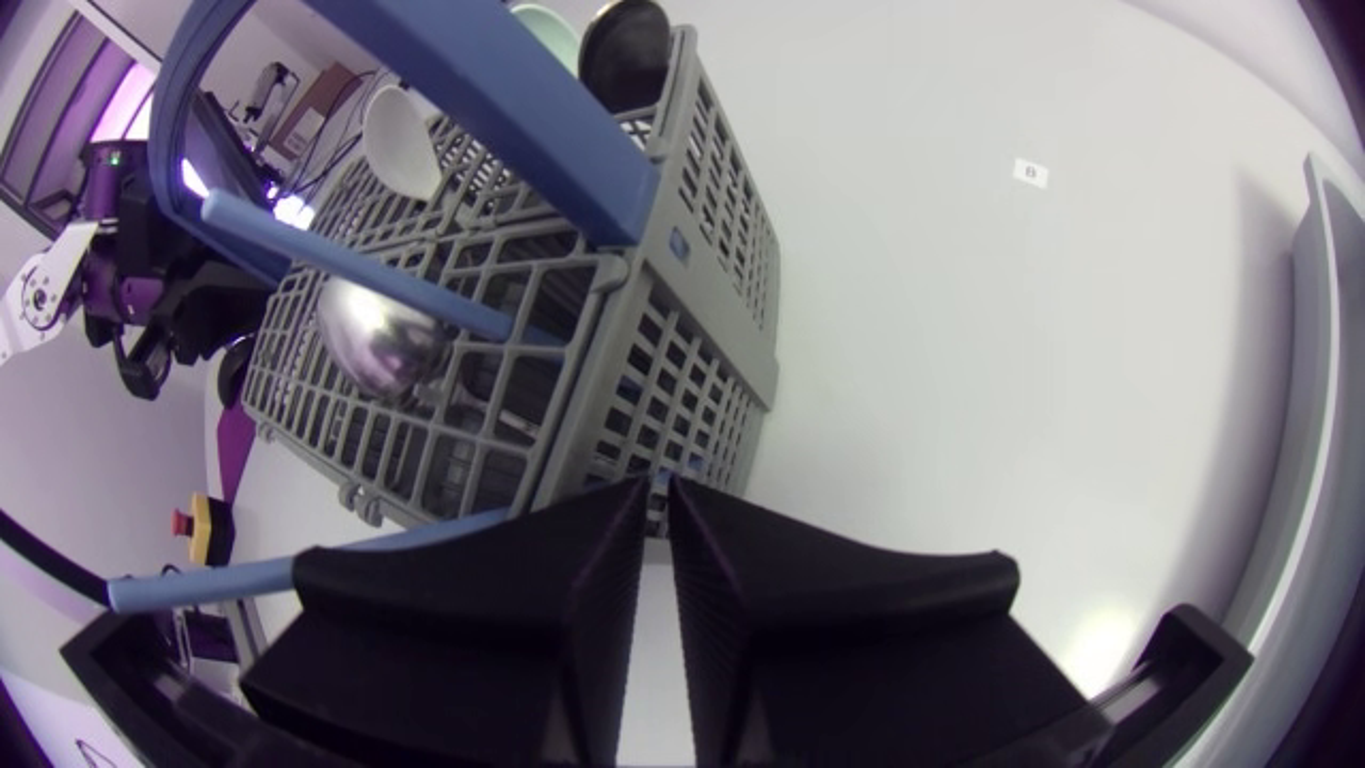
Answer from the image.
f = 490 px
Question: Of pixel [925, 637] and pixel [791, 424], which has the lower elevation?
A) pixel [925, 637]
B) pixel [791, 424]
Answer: B

